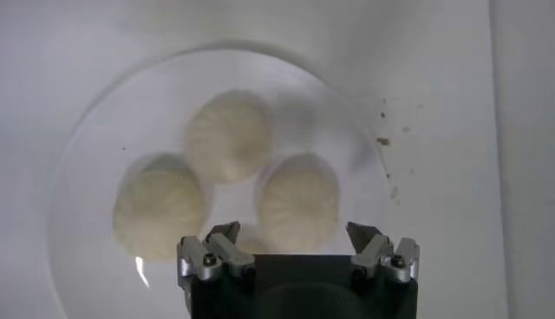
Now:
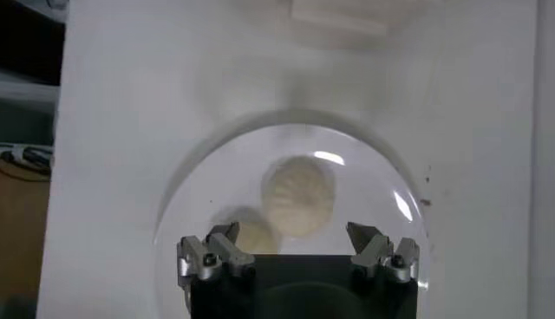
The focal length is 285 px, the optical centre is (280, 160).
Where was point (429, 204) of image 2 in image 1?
[387, 143]
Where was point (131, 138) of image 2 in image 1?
[20, 79]
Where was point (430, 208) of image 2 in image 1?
[389, 148]
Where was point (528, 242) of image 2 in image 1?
[500, 180]
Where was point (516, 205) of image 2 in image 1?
[484, 140]
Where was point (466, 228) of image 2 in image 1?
[431, 168]
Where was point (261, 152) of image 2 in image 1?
[181, 87]
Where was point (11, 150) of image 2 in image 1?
out of view
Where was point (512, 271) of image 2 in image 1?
[486, 214]
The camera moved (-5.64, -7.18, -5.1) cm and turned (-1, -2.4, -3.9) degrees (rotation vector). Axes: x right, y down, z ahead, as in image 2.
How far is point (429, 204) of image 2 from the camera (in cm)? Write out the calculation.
In image 1: (387, 143)
Lens distortion: small
Without the rotation = (387, 143) rotated by (1, 2.4, 3.9) degrees = (402, 146)
Disparity in y = 146 - 204 = -58 px
Pixels from centre = 146 - 160 = -14 px
Depth = (focal length × move down - pixels from centre × move ahead) / disparity = (285 × (-7.18) - (-14) × (-5.1)) / (-58) = (-2046.3 - 71.4) / (-58) = -2117.7 / (-58) = 36.5 cm
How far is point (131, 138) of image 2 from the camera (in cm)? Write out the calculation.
In image 1: (20, 79)
Lens distortion: small
Without the rotation = (20, 79) rotated by (1, 2.4, 3.9) degrees = (46, 60)
Disparity in x = 46 - 131 = -85 px
Pixels from centre = 46 - 280 = -234 px
Depth = (focal length × move right - pixels from centre × move ahead) / disparity = (285 × (-5.64) - (-234) × (-5.1)) / (-85) = (-1607.4 - 1193.4) / (-85) = -2800.8 / (-85) = 33.0 cm
